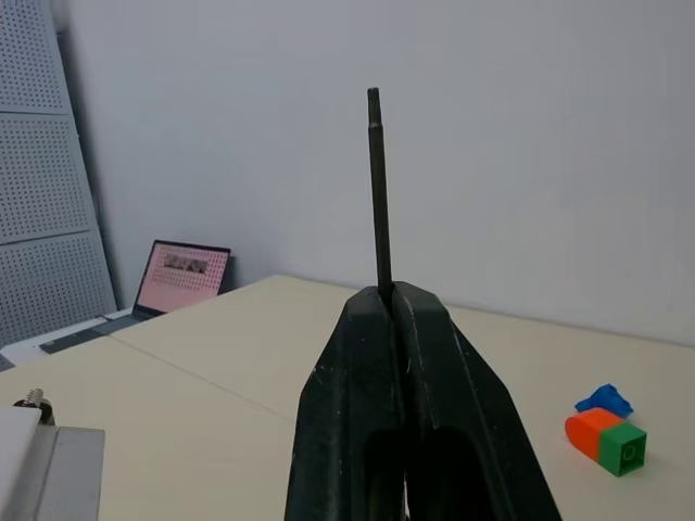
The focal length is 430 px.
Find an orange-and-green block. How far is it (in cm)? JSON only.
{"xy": [599, 433], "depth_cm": 34.1}
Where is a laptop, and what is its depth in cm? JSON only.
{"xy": [185, 274], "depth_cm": 103.4}
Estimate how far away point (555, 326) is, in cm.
60.2
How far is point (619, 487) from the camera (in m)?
0.32
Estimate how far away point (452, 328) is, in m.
0.07
